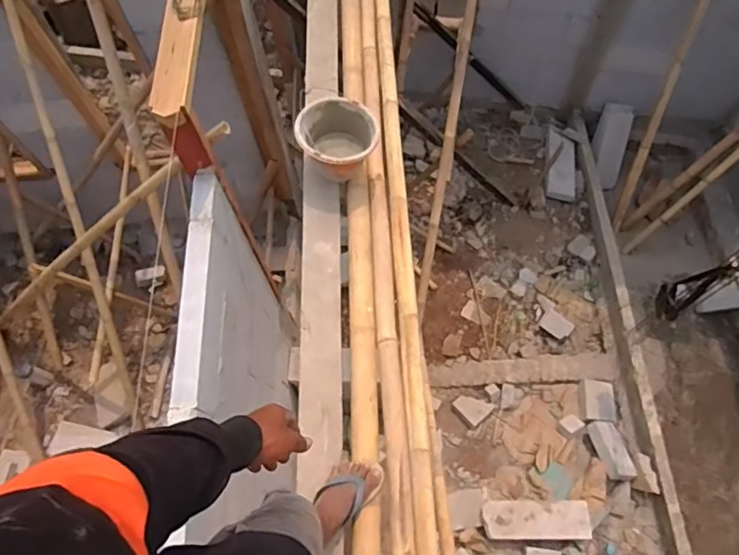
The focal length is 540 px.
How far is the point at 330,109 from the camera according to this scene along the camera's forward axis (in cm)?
164.7

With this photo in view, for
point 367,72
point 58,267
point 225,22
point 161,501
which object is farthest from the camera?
point 58,267

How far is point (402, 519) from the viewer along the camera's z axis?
1.30 meters

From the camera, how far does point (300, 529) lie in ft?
2.46

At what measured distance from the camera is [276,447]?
0.63 metres

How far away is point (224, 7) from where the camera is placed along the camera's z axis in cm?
213.1

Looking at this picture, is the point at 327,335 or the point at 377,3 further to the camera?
the point at 377,3

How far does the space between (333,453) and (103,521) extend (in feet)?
3.61

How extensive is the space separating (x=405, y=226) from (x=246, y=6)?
1.25 m

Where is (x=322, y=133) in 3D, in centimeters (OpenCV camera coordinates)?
(-14.6, -44.8, 167.1)

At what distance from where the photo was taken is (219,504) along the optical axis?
49.92 inches

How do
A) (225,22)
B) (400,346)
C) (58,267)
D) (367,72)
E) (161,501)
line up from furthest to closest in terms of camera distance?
(58,267), (225,22), (367,72), (400,346), (161,501)

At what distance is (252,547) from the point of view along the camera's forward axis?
54.2 cm

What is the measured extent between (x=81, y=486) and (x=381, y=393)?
1.15 m

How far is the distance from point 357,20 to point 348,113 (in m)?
0.58

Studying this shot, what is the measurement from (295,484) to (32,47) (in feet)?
6.94

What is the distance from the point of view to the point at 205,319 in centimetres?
161.3

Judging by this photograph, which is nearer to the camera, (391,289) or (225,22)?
(391,289)

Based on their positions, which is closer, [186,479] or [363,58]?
[186,479]

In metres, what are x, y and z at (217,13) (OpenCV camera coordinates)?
(-0.605, -1.052, 2.140)

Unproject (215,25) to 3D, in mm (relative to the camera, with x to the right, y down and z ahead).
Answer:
(-624, -1017, 2167)

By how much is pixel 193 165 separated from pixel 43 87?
117.9 centimetres

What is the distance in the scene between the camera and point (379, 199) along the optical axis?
1.70m
